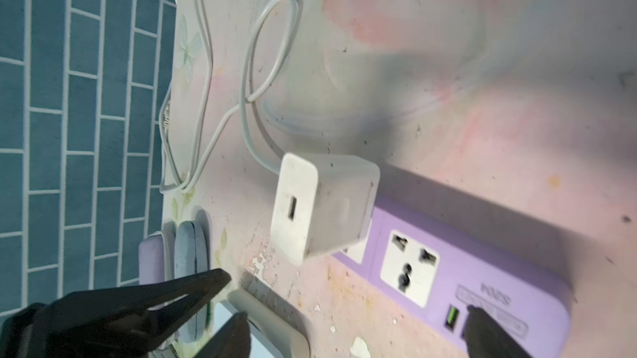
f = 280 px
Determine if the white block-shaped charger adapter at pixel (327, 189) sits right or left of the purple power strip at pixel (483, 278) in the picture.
left

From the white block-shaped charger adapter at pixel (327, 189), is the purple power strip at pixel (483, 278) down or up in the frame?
down

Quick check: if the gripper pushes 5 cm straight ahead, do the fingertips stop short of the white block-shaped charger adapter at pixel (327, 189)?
Yep.

